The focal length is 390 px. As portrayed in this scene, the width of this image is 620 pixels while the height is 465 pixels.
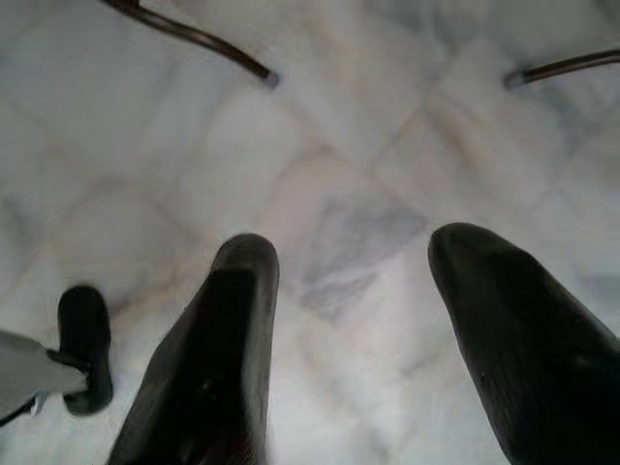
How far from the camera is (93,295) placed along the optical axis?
608 millimetres

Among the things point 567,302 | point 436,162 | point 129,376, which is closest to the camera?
point 567,302

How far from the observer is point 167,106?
0.64 meters

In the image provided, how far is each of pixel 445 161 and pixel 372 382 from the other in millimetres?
402

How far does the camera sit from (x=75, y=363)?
20.90 inches

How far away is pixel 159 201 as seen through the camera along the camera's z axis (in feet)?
2.08

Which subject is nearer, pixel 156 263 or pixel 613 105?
pixel 156 263

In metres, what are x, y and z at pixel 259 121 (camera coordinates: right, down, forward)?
(-0.086, -0.185, 0.657)

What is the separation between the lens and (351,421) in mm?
648

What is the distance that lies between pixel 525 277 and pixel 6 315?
0.75 metres

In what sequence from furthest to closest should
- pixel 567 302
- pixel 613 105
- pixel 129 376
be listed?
pixel 613 105, pixel 129 376, pixel 567 302

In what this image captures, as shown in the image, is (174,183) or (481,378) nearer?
(481,378)

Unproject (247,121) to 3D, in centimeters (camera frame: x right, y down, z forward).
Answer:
(-10.5, -18.4, 65.5)

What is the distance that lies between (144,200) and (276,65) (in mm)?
316

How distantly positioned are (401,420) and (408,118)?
0.52 meters

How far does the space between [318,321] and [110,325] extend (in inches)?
13.02

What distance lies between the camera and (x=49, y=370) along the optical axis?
45.7 centimetres

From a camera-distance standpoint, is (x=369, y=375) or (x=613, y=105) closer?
(x=369, y=375)

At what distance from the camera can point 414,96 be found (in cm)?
69.4

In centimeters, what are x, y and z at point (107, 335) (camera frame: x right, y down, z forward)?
(-31.5, 16.1, 60.4)

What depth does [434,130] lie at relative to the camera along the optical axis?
694 millimetres

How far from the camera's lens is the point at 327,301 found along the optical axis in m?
0.66

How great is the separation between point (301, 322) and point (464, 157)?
0.41 meters
